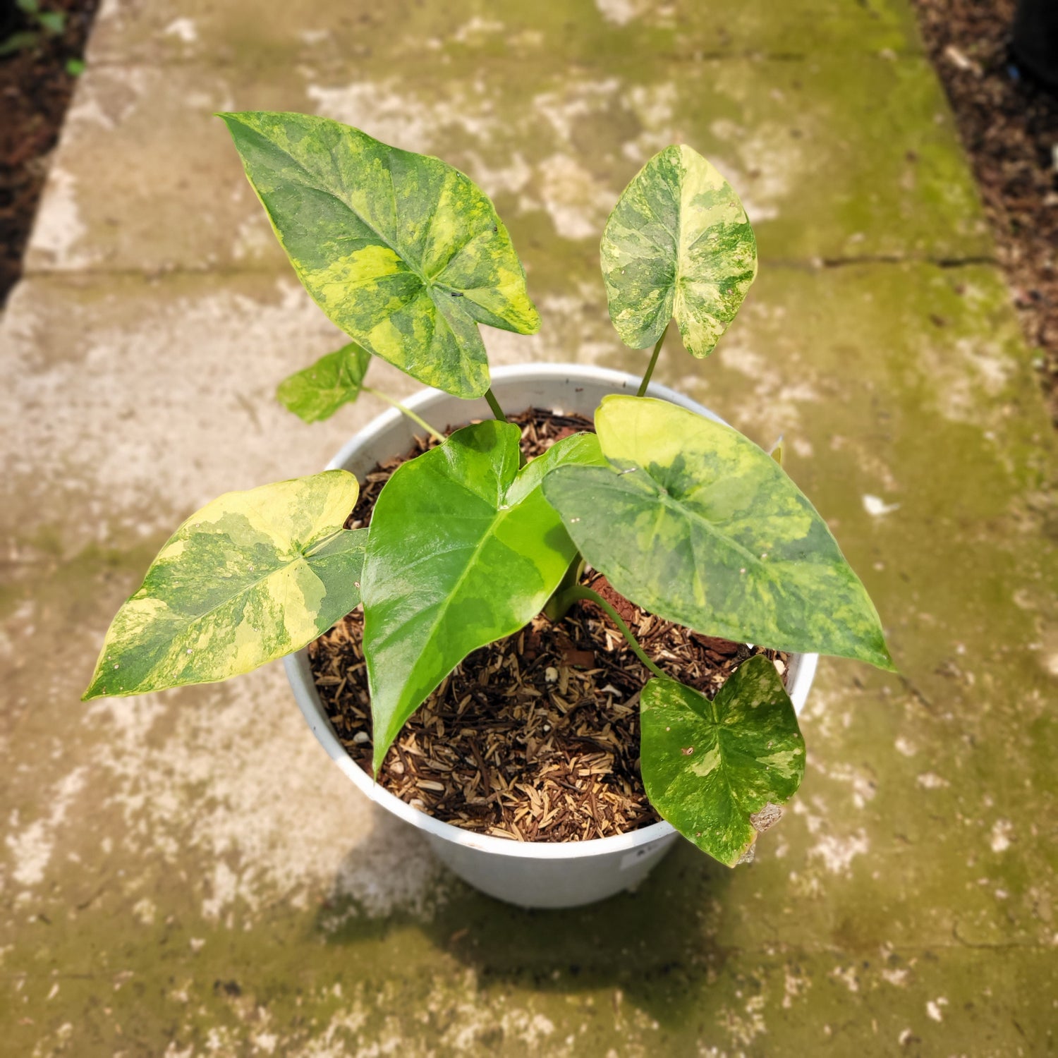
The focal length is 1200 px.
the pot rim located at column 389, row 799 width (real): 189 millimeters
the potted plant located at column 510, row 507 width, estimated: 290 millimeters
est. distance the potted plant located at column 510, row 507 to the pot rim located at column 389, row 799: 114 millimeters
